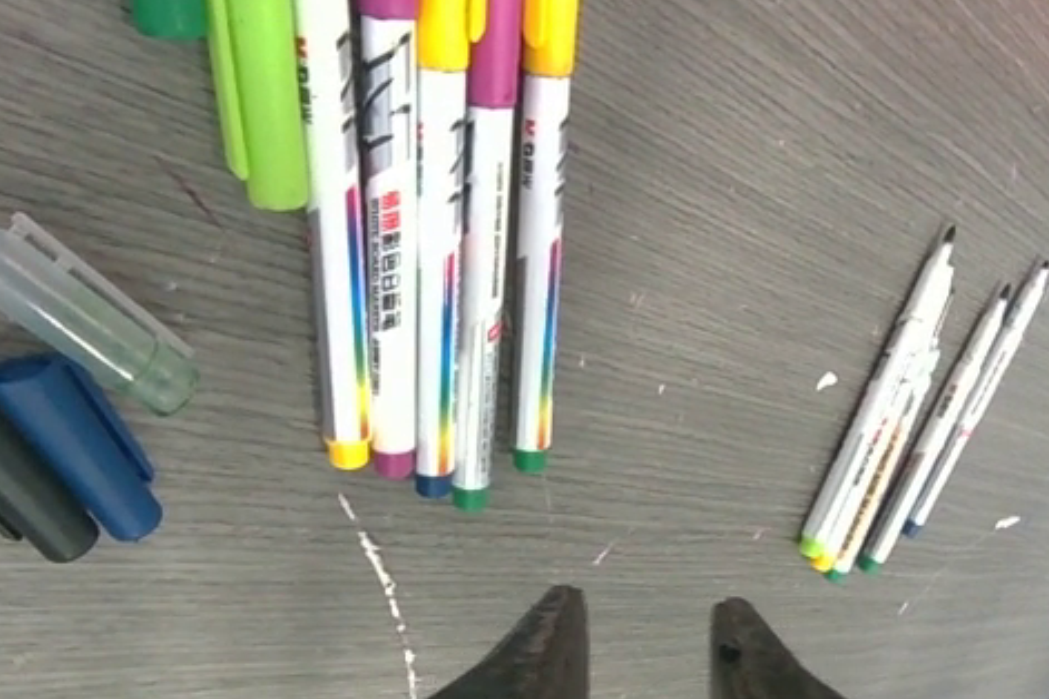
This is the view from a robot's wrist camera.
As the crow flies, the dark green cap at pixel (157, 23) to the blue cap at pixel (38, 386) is 6.4 cm.
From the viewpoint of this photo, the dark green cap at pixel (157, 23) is 15.3 cm away.
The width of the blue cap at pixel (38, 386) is 1.5 cm.
